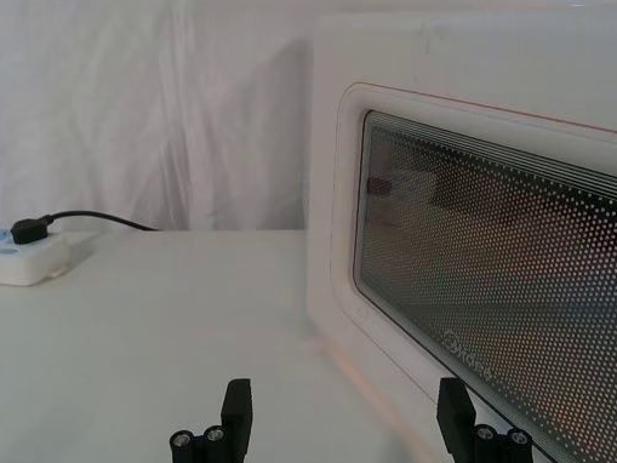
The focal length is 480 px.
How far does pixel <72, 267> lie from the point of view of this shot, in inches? I'd say 20.2 inches.
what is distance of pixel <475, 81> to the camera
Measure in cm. It's roughly 20.7 centimetres from the lens.
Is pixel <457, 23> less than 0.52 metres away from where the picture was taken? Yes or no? Yes
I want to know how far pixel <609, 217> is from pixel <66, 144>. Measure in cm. Looks like 63.7 centimetres.
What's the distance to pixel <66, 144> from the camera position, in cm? Depth: 63.0 centimetres.
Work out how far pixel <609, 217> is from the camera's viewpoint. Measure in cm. 16.7 centimetres.
